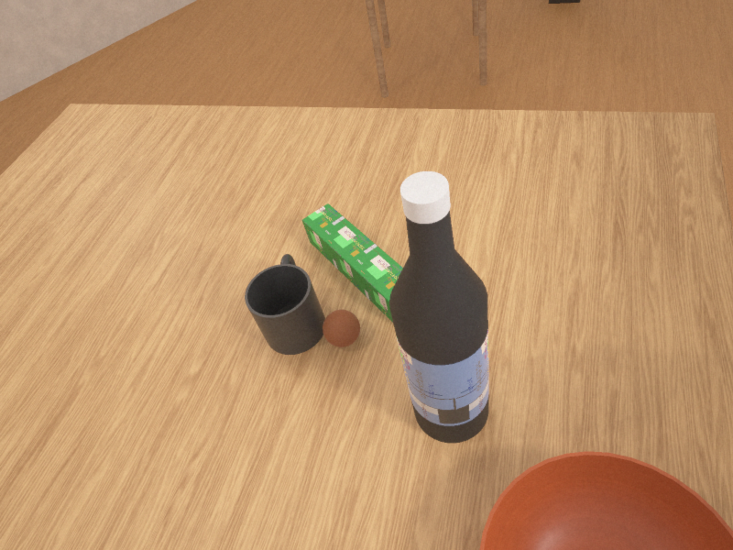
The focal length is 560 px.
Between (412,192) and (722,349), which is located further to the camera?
(722,349)

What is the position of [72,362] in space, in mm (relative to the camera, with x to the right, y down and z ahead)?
(-367, 109, 698)

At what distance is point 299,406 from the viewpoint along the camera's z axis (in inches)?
23.79

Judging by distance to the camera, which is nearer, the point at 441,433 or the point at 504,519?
the point at 504,519

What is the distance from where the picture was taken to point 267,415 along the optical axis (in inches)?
23.77

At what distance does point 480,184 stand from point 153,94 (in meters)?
2.186

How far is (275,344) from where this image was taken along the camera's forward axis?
638 mm

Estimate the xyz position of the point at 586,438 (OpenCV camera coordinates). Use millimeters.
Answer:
(209, 155, 530)

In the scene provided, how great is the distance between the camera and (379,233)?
29.53 inches

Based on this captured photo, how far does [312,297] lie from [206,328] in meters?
0.166

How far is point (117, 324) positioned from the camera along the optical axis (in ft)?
2.380

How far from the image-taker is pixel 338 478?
0.546m

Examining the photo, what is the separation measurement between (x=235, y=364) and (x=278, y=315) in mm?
105

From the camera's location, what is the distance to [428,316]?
0.402 m

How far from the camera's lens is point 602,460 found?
1.503 ft

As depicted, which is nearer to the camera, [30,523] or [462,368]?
[462,368]

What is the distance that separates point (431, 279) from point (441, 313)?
29 millimetres
